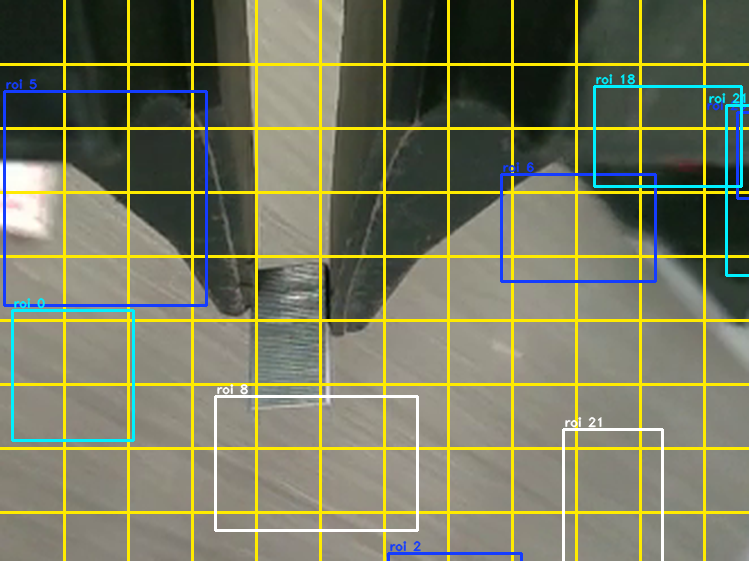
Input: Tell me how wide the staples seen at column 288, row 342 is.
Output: 1.3 cm
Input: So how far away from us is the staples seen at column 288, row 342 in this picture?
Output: 14.0 cm
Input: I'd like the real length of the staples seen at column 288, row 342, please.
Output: 2.2 cm
